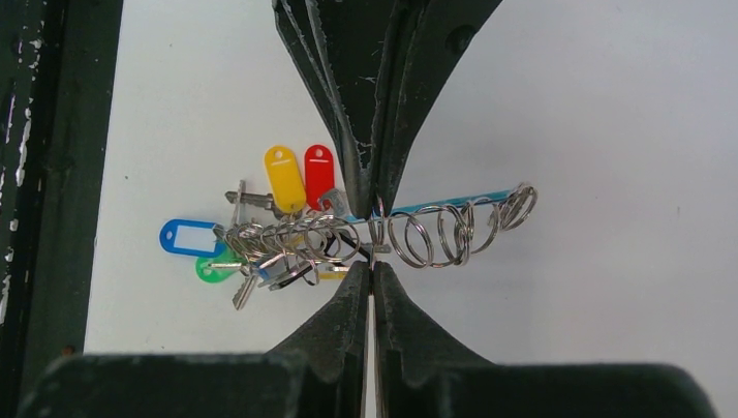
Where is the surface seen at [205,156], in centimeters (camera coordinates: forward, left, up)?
(30.6, 11.2, 3.6)

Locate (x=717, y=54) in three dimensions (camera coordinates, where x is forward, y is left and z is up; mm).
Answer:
(508, -405, 179)

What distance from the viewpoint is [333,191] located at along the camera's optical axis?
32.4 cm

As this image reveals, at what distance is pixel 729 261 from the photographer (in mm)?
472

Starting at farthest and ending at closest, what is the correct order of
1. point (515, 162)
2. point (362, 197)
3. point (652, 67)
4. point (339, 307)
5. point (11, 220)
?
point (652, 67) > point (515, 162) > point (11, 220) > point (362, 197) > point (339, 307)

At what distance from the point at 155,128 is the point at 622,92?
43.3 centimetres

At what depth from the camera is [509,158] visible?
1.286 feet

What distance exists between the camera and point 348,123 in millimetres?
127

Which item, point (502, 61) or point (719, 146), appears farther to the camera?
point (719, 146)

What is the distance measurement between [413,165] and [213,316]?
0.188m

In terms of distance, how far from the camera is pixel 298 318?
0.313 metres

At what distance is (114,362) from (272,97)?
311 millimetres

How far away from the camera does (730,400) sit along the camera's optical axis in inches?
17.54

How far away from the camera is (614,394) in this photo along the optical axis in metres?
0.031

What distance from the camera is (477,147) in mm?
382

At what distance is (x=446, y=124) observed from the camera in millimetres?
374

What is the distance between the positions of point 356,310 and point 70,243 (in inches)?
10.06

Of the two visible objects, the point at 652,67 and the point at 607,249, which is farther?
the point at 652,67

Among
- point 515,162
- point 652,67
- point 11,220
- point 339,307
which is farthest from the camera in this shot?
point 652,67

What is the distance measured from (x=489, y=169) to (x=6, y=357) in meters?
0.359

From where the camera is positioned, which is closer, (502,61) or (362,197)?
(362,197)

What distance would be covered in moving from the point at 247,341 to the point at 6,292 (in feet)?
0.463

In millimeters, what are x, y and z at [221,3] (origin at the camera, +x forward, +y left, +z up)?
(323, 106, 147)
